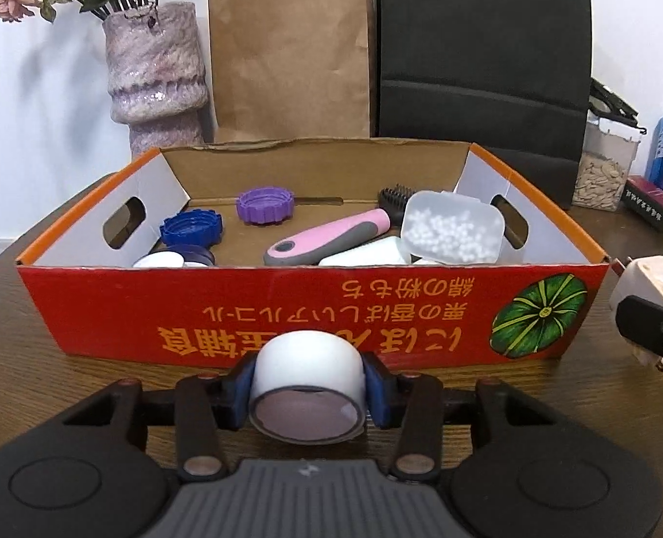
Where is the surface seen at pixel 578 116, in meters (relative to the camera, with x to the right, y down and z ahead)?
(0.293, -0.178, 0.327)

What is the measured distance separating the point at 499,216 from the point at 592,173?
0.983 ft

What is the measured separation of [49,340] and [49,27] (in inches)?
23.72

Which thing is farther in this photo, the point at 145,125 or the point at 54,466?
the point at 145,125

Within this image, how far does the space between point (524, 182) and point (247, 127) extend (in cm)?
33.8

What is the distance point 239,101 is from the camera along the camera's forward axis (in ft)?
1.380

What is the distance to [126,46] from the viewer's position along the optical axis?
316mm

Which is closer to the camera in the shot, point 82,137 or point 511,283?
point 511,283

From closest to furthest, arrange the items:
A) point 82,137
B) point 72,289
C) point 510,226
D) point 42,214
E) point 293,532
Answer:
1. point 293,532
2. point 72,289
3. point 510,226
4. point 82,137
5. point 42,214

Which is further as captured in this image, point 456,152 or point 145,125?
point 145,125

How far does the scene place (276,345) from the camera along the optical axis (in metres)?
0.130

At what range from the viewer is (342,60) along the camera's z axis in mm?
371

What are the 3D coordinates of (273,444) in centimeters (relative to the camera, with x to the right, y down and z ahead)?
(-2.6, 8.0, 14.9)

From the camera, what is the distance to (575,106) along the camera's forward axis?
0.322m

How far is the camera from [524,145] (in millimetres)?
360

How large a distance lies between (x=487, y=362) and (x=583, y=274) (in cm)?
7.4

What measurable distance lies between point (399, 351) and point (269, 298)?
0.238ft

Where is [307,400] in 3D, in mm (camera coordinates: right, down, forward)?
(-8, 46, 122)

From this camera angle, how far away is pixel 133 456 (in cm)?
5.5

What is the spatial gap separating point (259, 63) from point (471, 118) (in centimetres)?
25.7

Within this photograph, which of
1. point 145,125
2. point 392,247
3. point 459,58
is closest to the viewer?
point 392,247

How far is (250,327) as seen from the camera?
16.7 cm

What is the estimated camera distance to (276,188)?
1.152 feet
